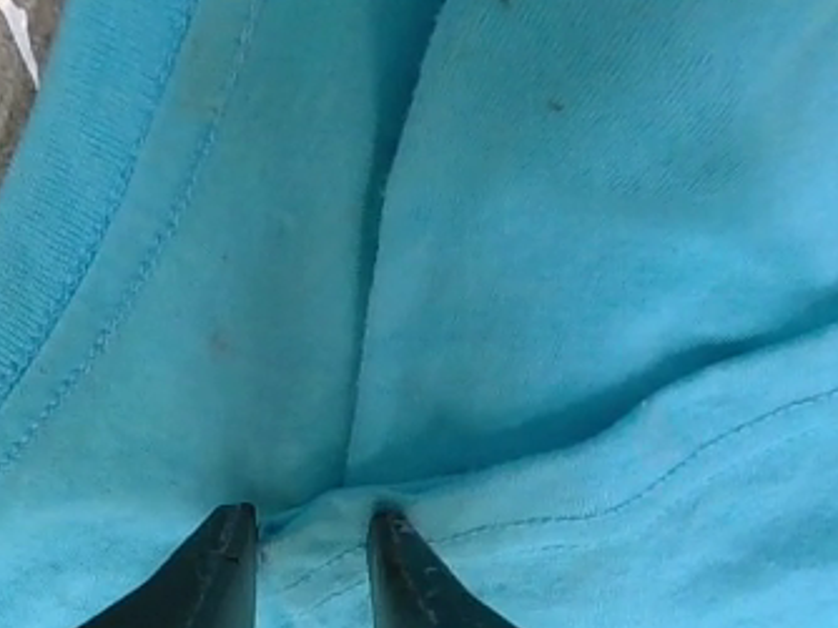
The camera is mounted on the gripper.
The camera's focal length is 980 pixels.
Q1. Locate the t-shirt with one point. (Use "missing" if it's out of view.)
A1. (x=723, y=179)

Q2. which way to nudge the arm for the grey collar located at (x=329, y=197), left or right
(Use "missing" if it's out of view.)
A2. missing

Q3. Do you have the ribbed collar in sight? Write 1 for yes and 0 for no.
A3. 1

